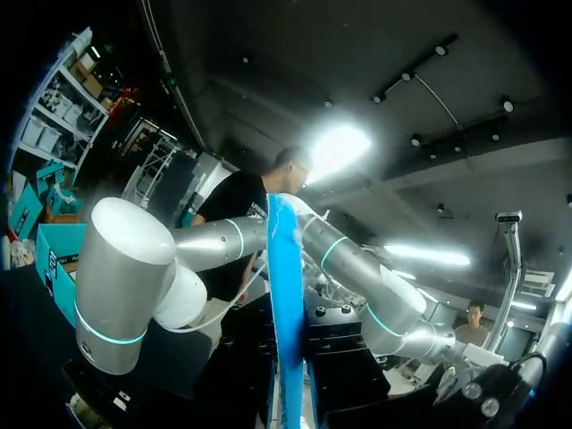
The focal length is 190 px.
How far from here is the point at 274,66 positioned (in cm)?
190.3

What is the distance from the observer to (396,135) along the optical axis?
1.79m

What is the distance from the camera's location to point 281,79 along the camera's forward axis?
2066mm

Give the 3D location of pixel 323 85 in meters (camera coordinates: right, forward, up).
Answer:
(0.459, 1.825, 1.544)

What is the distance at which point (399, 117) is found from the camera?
156.4cm

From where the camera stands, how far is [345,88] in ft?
5.59

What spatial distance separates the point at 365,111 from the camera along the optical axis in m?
1.81

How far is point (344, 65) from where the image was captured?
143.6 centimetres

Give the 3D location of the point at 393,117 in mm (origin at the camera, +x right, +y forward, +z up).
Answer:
(1188, 1623, 1075)

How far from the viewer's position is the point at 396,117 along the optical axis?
5.243 feet

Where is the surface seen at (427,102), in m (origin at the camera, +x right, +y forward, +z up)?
(1.352, 1.165, 1.077)

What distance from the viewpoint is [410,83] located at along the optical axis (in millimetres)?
1136
